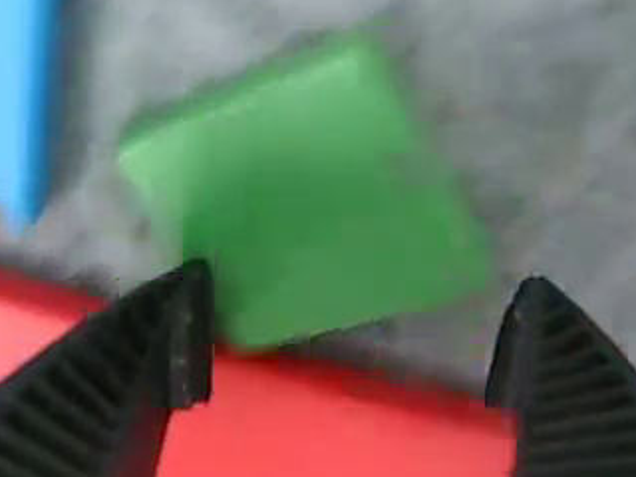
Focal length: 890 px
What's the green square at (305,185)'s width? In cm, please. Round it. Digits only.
3
